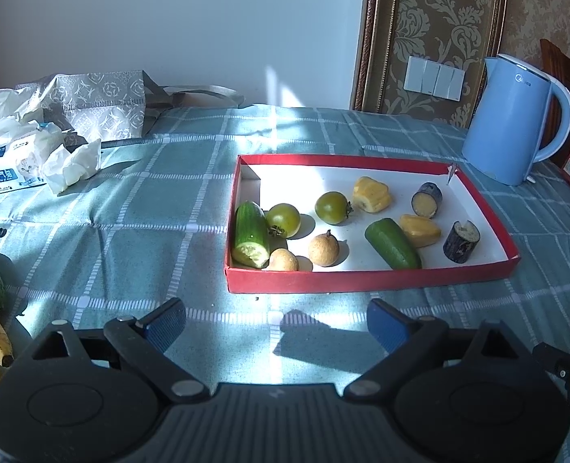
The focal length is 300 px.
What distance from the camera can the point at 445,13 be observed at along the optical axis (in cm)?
50.5

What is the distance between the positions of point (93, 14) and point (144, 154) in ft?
1.722

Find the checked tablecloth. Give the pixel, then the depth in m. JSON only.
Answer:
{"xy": [132, 198], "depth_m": 0.339}

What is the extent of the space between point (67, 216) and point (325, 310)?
1.058 ft

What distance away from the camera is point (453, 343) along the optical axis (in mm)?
82

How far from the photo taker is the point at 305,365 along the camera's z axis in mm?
211

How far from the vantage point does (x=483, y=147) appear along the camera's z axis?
45.9 centimetres

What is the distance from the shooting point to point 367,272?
0.240 meters

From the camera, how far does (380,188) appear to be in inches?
13.44

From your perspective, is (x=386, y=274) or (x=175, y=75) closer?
(x=386, y=274)

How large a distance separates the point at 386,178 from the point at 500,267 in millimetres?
194

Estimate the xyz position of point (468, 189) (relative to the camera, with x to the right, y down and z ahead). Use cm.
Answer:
(25.6, -5.7, 36.1)

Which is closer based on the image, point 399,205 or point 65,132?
point 399,205

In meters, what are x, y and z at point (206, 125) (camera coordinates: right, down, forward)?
(-0.139, -0.189, 0.504)

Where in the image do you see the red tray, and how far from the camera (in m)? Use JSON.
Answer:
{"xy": [367, 280], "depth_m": 0.250}

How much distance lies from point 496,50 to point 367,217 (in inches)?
27.51

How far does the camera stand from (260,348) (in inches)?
8.60

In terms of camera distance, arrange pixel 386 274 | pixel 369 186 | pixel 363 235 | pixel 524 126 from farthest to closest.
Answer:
pixel 524 126
pixel 369 186
pixel 363 235
pixel 386 274

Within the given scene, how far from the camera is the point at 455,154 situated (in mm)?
510
